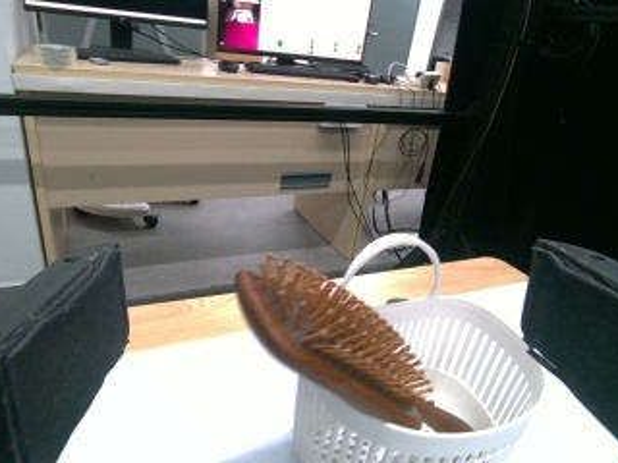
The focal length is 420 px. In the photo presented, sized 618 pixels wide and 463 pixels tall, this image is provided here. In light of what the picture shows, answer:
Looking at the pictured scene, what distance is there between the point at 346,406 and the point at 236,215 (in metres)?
1.943

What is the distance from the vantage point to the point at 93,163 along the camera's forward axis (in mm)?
1250

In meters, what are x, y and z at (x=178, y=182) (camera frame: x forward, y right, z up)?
(1.406, -0.447, 0.168)

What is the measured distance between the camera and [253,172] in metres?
1.506

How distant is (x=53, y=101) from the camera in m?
0.867

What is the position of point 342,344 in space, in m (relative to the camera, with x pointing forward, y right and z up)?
(0.204, 0.016, -0.054)

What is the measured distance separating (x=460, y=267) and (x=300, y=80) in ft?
3.477

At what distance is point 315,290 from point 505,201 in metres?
1.480

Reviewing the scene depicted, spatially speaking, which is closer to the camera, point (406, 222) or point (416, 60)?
point (406, 222)

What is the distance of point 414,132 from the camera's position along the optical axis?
1702 mm

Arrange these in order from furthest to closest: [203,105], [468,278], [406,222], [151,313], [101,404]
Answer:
[406,222] → [203,105] → [468,278] → [151,313] → [101,404]

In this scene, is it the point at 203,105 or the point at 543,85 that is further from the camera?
the point at 543,85

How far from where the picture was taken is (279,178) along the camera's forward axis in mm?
1561

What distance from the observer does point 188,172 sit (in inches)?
55.15

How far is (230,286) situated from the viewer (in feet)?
5.120

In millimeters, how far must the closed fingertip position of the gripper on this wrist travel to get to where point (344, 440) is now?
172

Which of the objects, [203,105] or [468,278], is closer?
[468,278]

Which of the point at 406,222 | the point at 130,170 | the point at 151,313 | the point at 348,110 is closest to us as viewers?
the point at 151,313

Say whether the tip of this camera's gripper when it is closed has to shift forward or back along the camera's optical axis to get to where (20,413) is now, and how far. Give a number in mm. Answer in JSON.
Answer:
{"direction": "back", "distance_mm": 59}

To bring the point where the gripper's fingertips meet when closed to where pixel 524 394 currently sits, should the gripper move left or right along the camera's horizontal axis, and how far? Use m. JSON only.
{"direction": "right", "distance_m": 0.138}

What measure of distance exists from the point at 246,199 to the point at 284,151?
0.845 meters

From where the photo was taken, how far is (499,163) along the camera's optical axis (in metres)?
1.447

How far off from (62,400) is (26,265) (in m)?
1.475

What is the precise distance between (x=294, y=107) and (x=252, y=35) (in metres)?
0.646

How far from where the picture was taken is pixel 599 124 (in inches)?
51.57

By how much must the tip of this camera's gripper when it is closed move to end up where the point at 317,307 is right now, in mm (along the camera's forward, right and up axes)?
(93, 2, -30)

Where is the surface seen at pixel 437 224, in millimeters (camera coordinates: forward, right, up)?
(1570, 467, 25)
